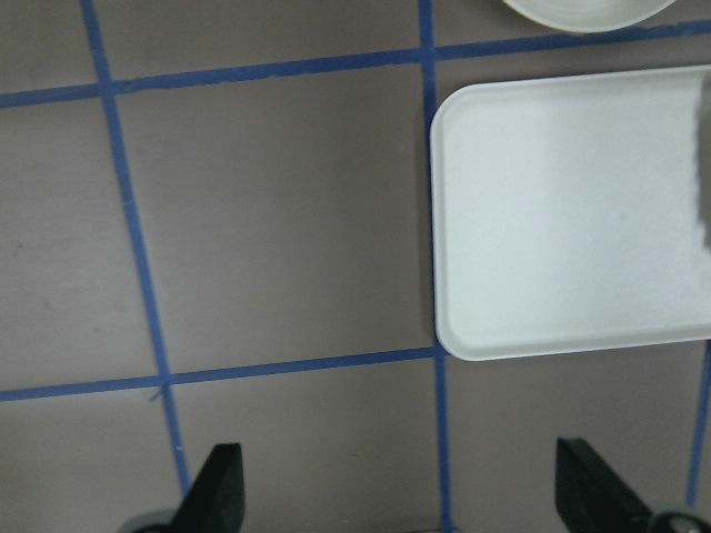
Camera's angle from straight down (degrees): 16°
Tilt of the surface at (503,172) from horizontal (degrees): 1°
